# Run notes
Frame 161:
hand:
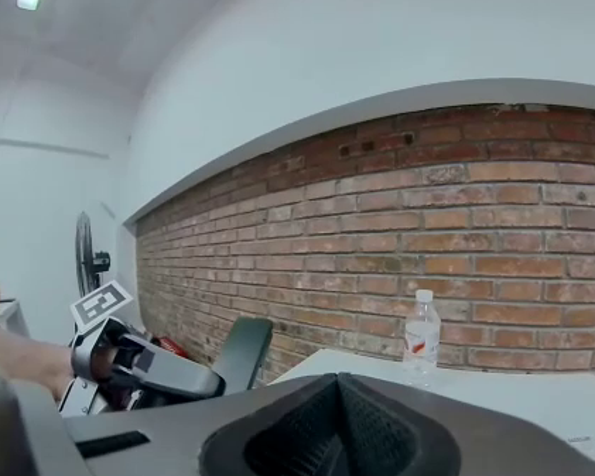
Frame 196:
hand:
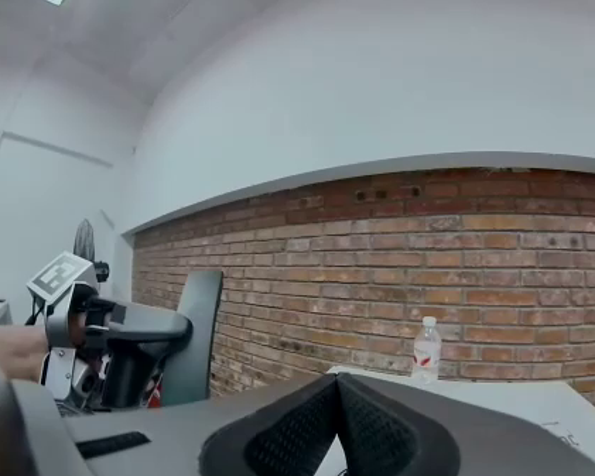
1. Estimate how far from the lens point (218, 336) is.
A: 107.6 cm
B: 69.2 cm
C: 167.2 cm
A
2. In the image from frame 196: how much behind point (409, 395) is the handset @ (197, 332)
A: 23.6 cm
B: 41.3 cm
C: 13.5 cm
C
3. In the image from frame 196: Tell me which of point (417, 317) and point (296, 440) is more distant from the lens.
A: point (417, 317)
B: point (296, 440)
A
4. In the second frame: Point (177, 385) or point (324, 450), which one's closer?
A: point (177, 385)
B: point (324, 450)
B
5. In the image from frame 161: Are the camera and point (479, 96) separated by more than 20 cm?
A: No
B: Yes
B
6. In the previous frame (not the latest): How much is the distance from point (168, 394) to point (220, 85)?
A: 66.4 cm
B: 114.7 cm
B
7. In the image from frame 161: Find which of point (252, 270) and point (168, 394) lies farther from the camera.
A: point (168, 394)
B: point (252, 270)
B
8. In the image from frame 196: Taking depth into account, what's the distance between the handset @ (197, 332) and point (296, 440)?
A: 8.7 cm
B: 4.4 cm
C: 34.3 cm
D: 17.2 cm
D
